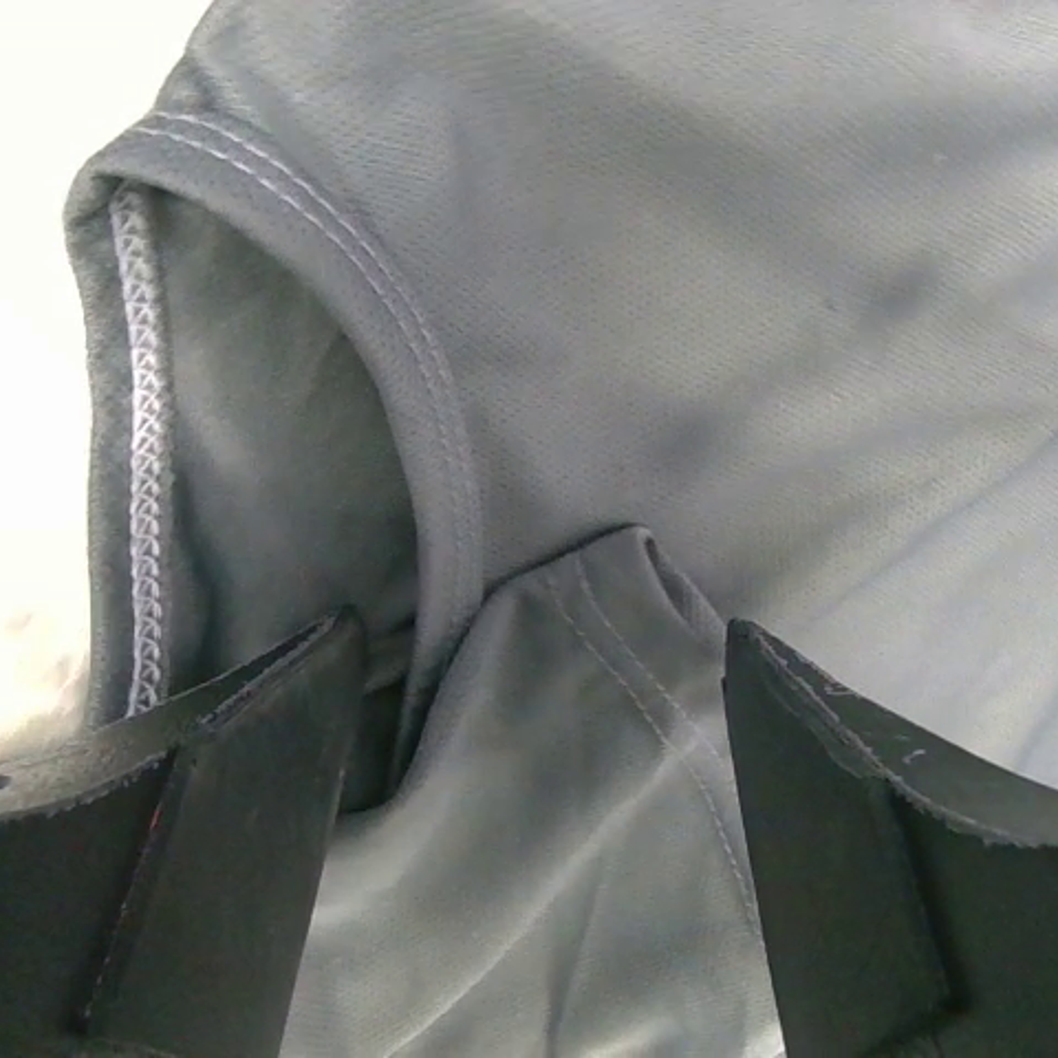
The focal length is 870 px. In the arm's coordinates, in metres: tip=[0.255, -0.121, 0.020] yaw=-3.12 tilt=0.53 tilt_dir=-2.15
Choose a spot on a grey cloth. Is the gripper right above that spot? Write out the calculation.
Grey cloth: pixel (882, 303)
Spot straight below the gripper: (530, 617)
Gap right in the picture: about 0.067 m
Gap up in the picture: about 0.051 m
Picture right, in the arm's axes = (cos(yaw), sin(yaw)) = (cos(-3.12), sin(-3.12)) = (-1.000, -0.022)
Picture up, in the arm's axes = (-sin(yaw), cos(yaw)) = (0.022, -1.000)
Move = gap right * picture right + gap up * picture up = 0.067 * (-1.000, -0.022) + 0.051 * (0.022, -1.000) = (-0.066, -0.052) m
Target = tip + move = (0.255, -0.121) + (-0.066, -0.052) = (0.189, -0.173) m
Length of the move = sqrt((-0.066)^2 + (-0.052)^2) = 0.084 m
Lined up (within 0.02 m)? 0.084 >= 0.02, so no
